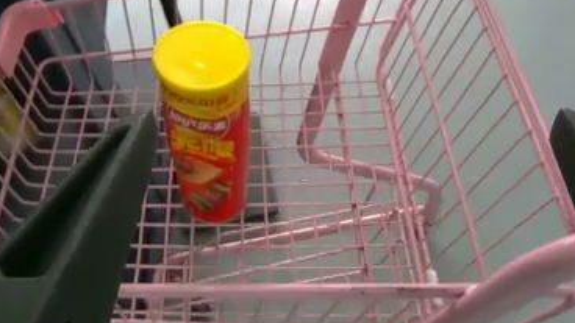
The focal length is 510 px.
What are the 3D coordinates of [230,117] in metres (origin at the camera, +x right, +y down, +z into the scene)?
(-0.042, -0.033, 0.380)

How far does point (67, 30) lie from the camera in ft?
1.93

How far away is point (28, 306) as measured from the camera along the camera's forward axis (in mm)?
72

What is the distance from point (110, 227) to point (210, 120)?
28.4 centimetres

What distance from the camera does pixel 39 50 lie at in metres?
0.56

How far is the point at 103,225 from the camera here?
0.10 meters

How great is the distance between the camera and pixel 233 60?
35.6cm

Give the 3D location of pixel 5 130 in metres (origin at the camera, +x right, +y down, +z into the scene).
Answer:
(-0.328, -0.037, 0.603)

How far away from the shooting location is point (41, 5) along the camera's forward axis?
0.51m

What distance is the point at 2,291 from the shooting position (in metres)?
0.07

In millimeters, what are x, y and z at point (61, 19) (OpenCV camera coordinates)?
(-233, -147, 529)

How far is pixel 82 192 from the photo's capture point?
0.10 metres

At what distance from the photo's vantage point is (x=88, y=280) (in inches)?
3.46
